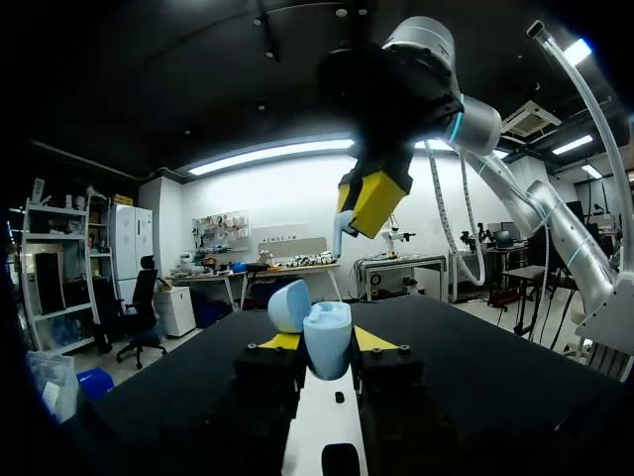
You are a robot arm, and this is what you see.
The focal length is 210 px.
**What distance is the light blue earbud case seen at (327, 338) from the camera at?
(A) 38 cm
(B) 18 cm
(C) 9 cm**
C

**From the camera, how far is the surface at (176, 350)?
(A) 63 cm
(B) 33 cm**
B

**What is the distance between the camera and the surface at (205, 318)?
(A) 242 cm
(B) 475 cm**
A

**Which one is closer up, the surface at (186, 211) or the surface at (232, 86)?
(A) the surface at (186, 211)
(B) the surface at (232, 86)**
B

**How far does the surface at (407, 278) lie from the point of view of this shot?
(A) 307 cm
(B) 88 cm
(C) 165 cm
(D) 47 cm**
A

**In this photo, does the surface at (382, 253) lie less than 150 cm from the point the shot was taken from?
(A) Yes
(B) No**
B

